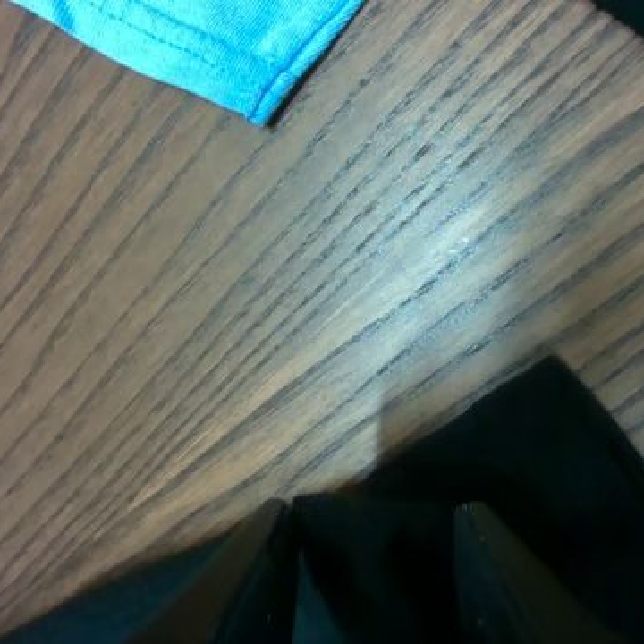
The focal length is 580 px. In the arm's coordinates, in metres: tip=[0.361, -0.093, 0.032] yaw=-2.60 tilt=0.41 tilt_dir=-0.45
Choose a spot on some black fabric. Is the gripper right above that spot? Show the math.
Black fabric: at (533, 455)
Spot straight below the gripper: (412, 455)
Error right in the picture: about 0.027 m
Error up in the picture: about 0.002 m
Picture right, in the arm's axes = (cos(yaw), sin(yaw)) = (cos(-2.60), sin(-2.60)) = (-0.857, -0.516)
Picture up, in the arm's axes = (-sin(yaw), cos(yaw)) = (0.516, -0.857)
Move = error right * picture right + error up * picture up = 0.027 * (-0.857, -0.516) + 0.002 * (0.516, -0.857) = (-0.022, -0.016) m
Goal = tip + move = (0.361, -0.093) + (-0.022, -0.016) = (0.339, -0.109) m
Length of the move = sqrt((-0.022)^2 + (-0.016)^2) = 0.027 m
Lined up (within 0.02 m)? 0.027 >= 0.02, so no
